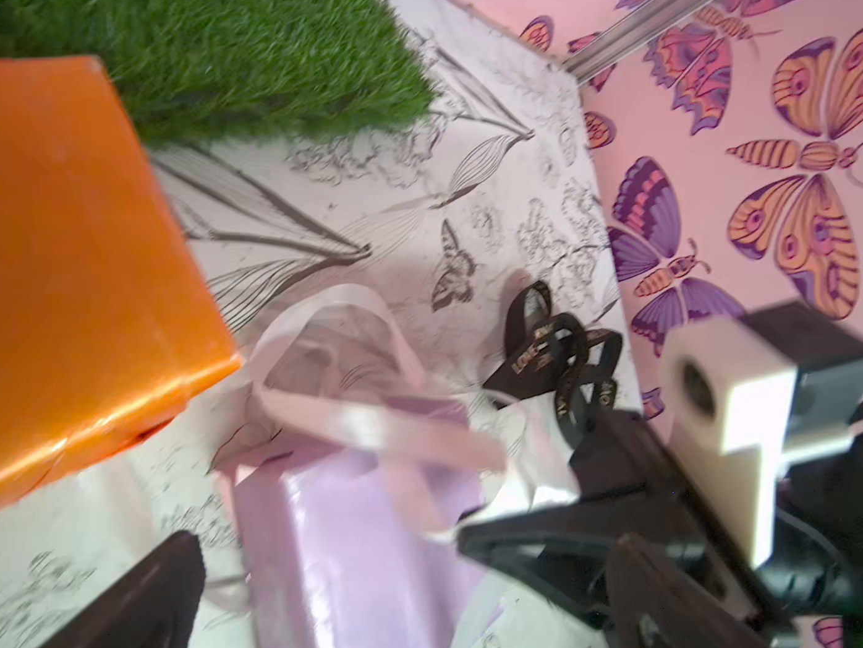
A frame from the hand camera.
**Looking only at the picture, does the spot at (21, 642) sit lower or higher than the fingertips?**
lower

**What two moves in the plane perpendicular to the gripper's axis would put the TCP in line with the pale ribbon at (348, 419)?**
left: 3.0cm / down: 4.6cm

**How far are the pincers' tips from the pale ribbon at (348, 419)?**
approx. 11.5cm

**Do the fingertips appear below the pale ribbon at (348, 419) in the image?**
yes

